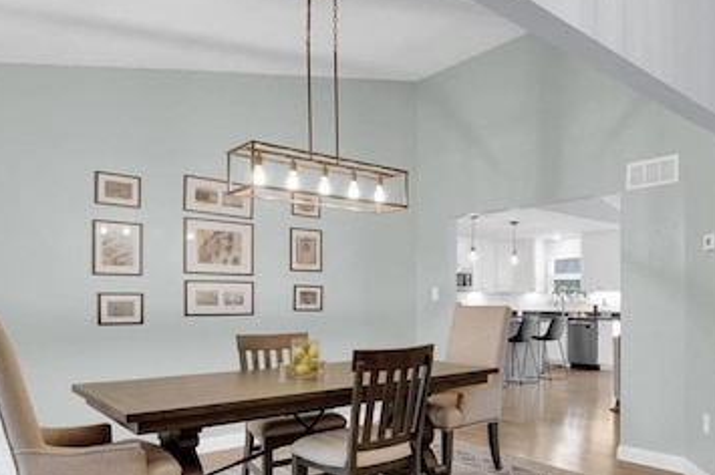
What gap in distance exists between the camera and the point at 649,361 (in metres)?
3.75

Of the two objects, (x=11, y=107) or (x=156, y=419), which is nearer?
(x=156, y=419)

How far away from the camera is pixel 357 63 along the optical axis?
510 cm

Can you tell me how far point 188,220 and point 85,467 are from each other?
2.52 m

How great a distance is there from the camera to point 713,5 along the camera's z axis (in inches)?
97.5

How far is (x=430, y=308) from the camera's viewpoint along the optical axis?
17.8ft

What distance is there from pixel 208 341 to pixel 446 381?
2.15 metres

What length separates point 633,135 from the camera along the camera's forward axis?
3.97 meters

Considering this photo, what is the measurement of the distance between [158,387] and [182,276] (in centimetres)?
165

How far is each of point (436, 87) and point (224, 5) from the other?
234 cm

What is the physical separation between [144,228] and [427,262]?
2.34 m

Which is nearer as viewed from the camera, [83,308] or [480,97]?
[83,308]

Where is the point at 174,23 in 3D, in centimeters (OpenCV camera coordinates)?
(-102, -123, 394)

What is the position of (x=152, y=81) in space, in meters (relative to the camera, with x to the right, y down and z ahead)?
(-1.37, -1.05, 4.64)

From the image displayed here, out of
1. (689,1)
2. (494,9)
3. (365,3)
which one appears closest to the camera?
(494,9)

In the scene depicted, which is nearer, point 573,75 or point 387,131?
point 573,75

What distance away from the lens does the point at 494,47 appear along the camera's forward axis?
16.6ft

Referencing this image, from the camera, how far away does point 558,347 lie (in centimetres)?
951

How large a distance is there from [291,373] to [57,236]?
1902mm

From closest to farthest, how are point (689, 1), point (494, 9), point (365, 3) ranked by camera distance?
point (494, 9) < point (689, 1) < point (365, 3)

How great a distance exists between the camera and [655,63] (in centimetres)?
211

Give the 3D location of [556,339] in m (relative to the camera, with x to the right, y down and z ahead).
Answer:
(2.94, 1.49, 8.27)

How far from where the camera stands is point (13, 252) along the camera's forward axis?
162 inches
